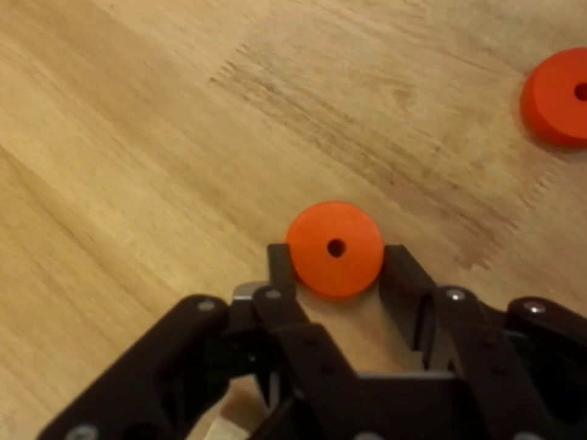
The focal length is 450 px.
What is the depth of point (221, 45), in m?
0.195
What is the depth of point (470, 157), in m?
0.177
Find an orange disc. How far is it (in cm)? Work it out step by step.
Position in the image: (335, 240)
Opposite edges: (321, 203), (352, 294)
Span in the image = sqrt((352 - 321)**2 + (294 - 203)**2) = 96 px
Real span ~ 3.5 cm
Depth = focal length * real span / span in the image = 450 * 3.5 / 96 = 16.4 cm
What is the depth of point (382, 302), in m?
0.172
